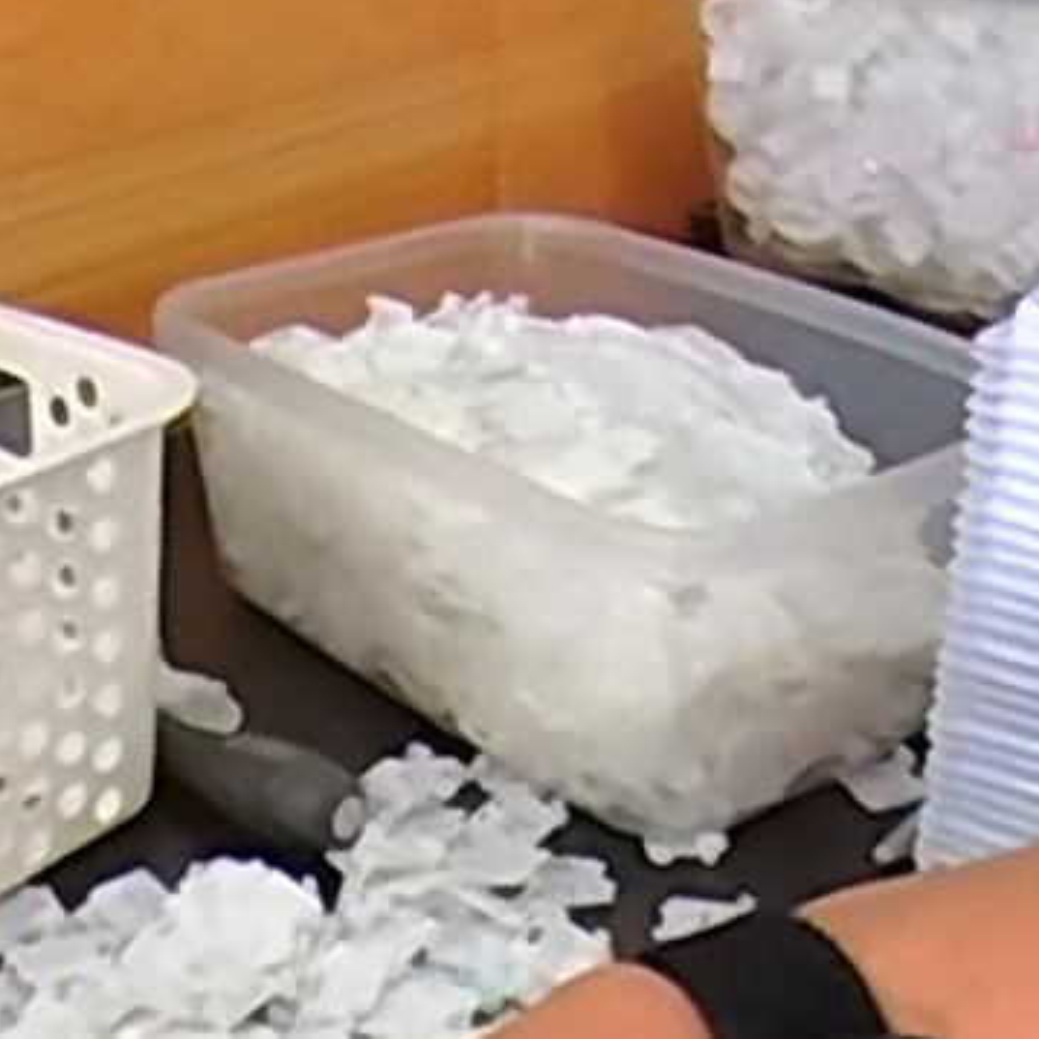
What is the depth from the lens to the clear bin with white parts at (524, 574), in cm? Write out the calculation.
Edge pixels: (157, 345), (969, 345)
Physical span across the view ≈ 23.6 cm
Span in the image = 969 - 157 = 812 px
Focal length ≈ 2080 px
Distance from the camera = focal length · physical span / span in the image = 2080 · 23.6 / 812 = 60.5 cm
